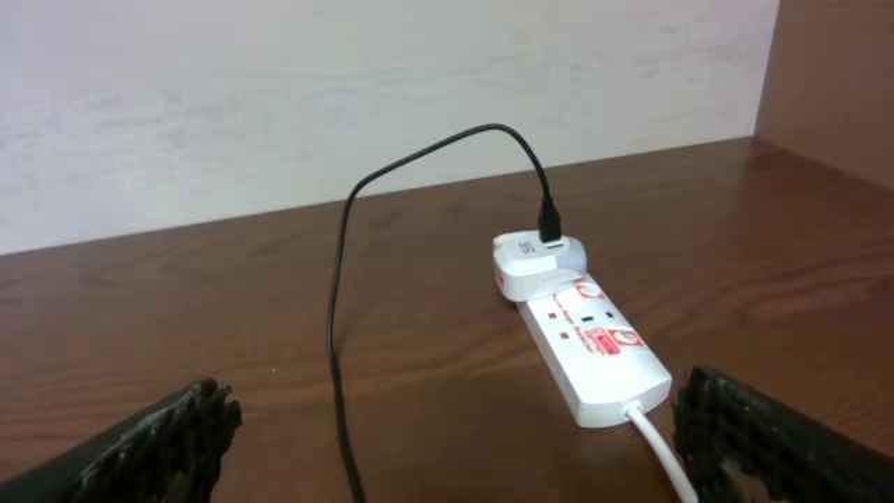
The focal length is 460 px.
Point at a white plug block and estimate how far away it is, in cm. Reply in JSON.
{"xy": [606, 369], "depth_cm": 28.1}
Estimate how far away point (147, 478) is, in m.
0.066
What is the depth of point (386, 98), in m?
0.562
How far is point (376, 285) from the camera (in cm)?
43.5
